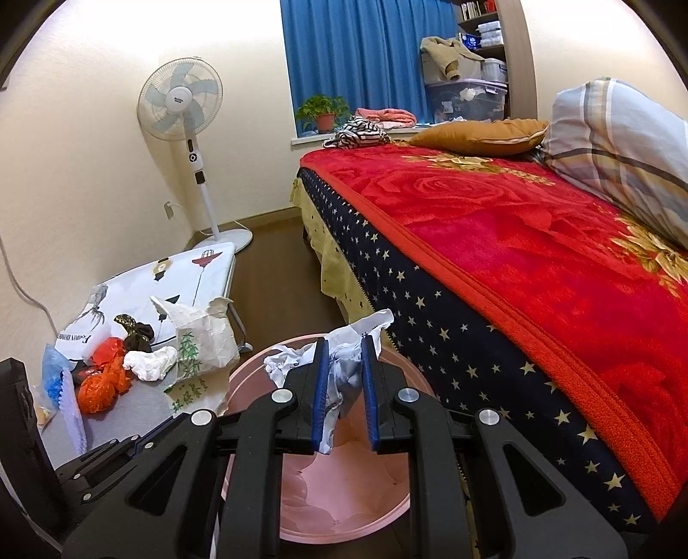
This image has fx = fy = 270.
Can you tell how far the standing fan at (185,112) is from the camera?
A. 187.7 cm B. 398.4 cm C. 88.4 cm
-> C
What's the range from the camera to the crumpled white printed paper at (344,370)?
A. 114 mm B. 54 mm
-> A
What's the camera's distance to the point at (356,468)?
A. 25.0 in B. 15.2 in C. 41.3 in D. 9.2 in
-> B
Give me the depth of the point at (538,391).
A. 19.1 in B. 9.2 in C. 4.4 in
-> C
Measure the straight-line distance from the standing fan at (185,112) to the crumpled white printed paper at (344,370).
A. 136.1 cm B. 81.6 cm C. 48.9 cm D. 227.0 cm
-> A
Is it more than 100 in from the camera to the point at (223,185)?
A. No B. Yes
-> A
